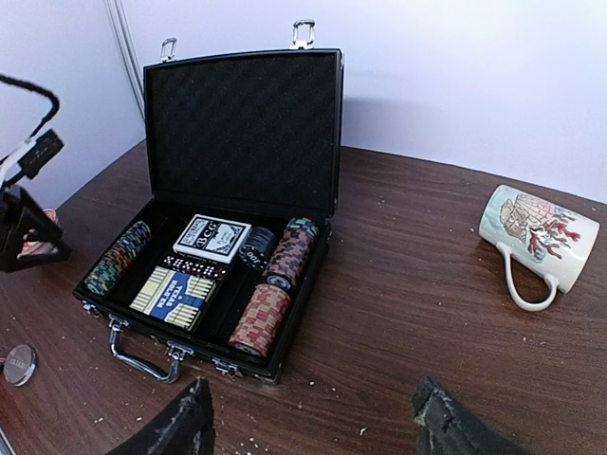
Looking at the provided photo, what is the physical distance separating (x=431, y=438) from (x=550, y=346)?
29.9cm

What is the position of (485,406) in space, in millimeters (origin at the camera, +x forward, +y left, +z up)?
(235, -165, -168)

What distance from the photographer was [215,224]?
41.5 centimetres

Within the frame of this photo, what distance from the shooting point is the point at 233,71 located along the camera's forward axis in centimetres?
37.5

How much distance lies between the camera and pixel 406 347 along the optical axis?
296 millimetres

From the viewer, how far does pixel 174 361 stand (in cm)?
28.2

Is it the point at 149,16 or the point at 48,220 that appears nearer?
the point at 48,220

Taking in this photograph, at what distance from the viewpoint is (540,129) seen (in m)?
0.415

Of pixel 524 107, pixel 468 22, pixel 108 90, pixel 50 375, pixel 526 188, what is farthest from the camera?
pixel 108 90

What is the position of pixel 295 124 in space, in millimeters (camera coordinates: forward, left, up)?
(379, 15, 123)

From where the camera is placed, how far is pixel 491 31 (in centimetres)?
36.2

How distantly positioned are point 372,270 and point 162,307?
9.67 inches

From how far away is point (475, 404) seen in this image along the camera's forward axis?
239 millimetres

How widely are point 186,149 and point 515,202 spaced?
44.6 centimetres

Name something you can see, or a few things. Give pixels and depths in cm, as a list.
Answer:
- lid (242, 133): 40.5 cm
- black case (308, 284): 33.6 cm

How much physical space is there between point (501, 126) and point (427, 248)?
0.260m

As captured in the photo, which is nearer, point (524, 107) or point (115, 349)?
point (115, 349)

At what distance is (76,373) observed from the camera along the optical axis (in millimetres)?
288
